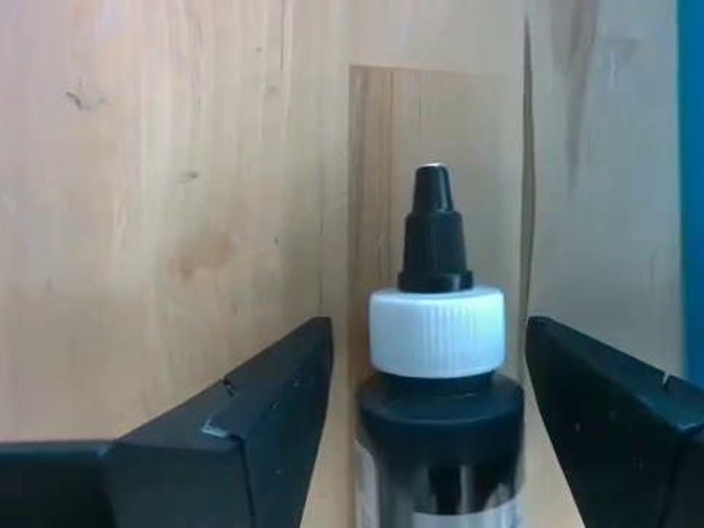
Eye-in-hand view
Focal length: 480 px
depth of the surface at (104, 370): 10.2 centimetres.
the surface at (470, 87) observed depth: 11.0 centimetres.
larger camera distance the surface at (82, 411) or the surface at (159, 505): The surface at (82, 411).
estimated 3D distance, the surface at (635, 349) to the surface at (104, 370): 12.8 centimetres.
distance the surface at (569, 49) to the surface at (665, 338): 8.1 centimetres.
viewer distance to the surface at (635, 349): 12.1 centimetres.
